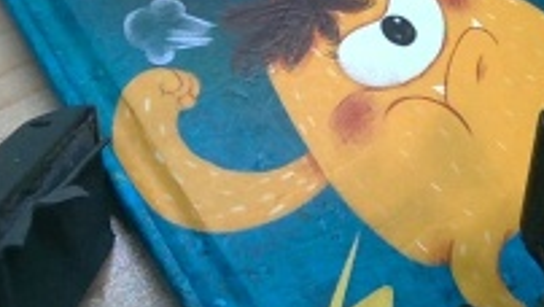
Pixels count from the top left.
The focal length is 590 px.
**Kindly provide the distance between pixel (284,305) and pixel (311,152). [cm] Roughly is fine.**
about 3 cm

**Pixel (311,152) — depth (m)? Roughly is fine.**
about 0.11 m

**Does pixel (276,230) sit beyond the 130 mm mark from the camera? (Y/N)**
N

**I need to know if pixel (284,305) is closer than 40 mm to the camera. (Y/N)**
N

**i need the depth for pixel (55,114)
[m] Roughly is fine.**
about 0.09 m

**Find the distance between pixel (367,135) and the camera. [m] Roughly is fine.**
about 0.12 m

